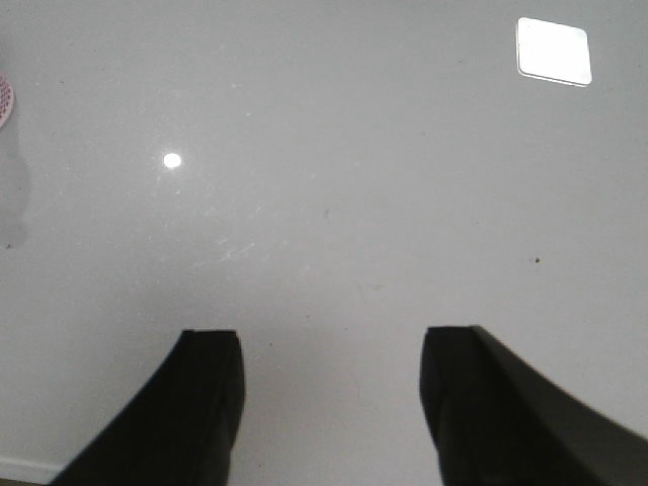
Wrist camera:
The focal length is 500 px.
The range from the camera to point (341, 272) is 32.6 centimetres.
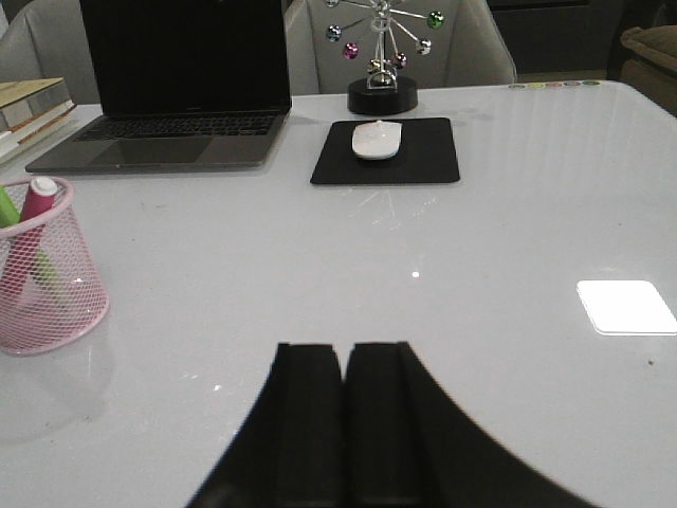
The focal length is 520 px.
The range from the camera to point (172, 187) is 59.2 centimetres.
